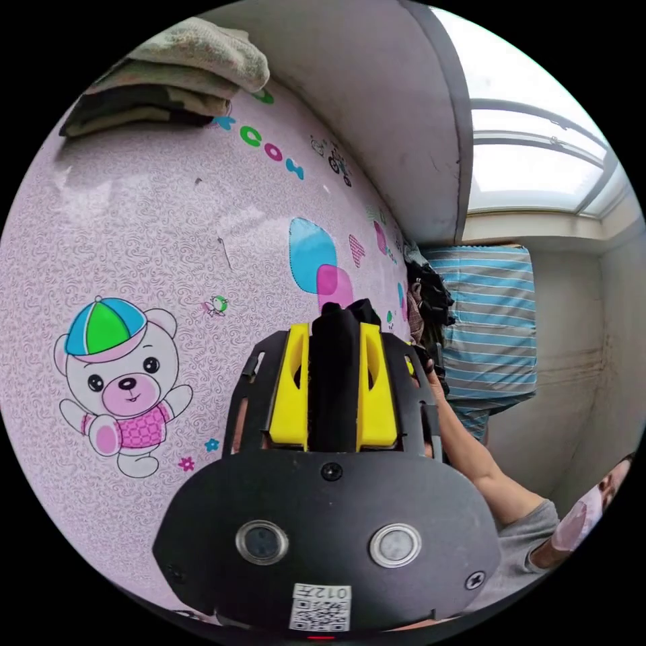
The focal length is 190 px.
pixel (182, 441)/pixel (494, 300) farther from lens: pixel (494, 300)
pixel (202, 210) z-depth: 17 cm
foreground pick, pixel (287, 209) vs pixel (367, 178): pixel (287, 209)
depth at pixel (461, 403): 140 cm
estimated depth of pixel (432, 249): 150 cm
